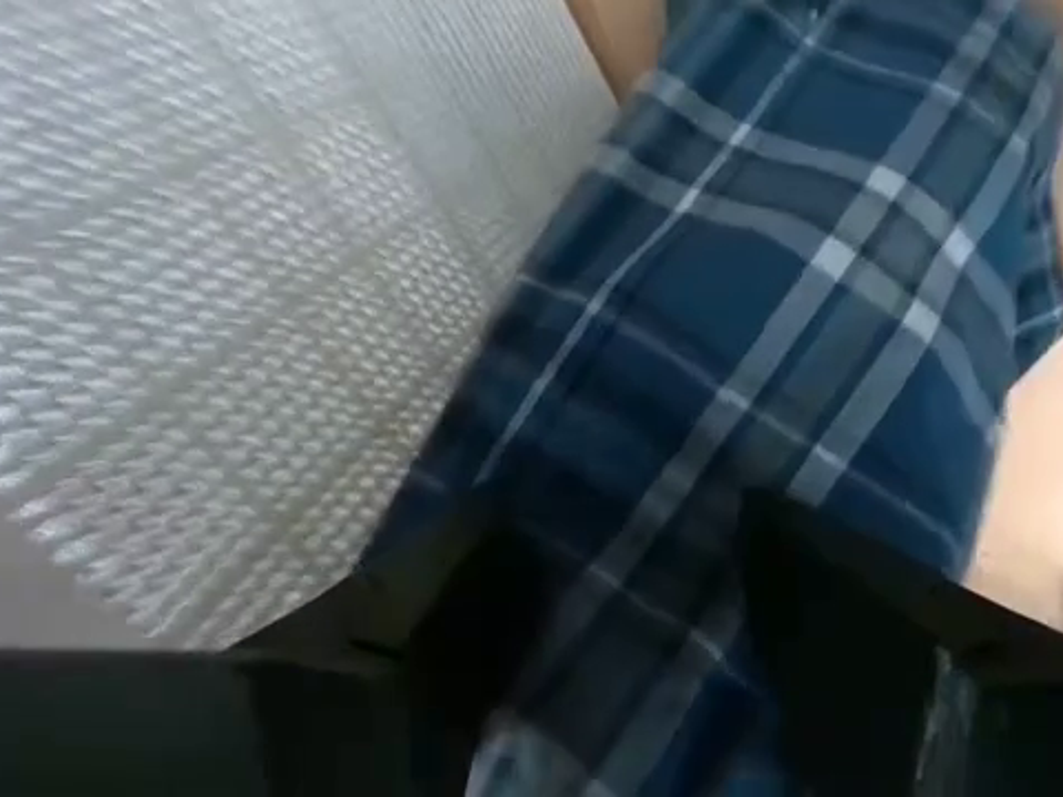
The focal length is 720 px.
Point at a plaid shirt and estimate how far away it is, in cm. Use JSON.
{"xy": [785, 311], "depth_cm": 11.9}
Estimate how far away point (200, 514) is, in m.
0.11
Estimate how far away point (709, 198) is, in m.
0.13
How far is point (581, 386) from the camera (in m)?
0.12
